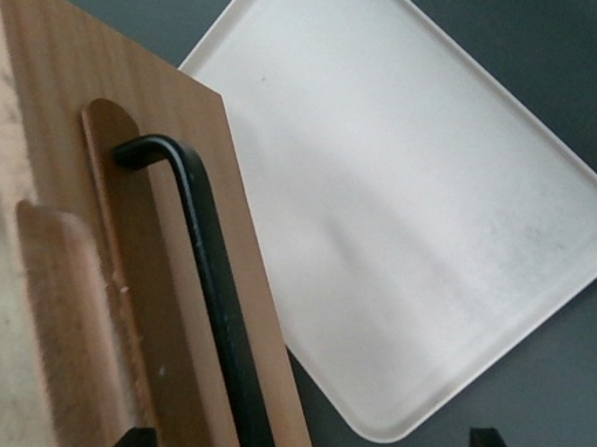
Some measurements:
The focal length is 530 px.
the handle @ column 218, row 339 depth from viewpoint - 18 centimetres
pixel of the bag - Not visible
